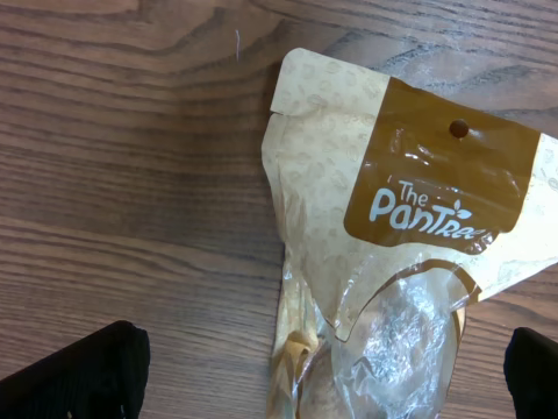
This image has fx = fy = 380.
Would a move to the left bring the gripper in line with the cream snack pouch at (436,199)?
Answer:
No
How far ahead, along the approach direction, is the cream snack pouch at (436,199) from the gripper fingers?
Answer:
Roughly 0.064 metres
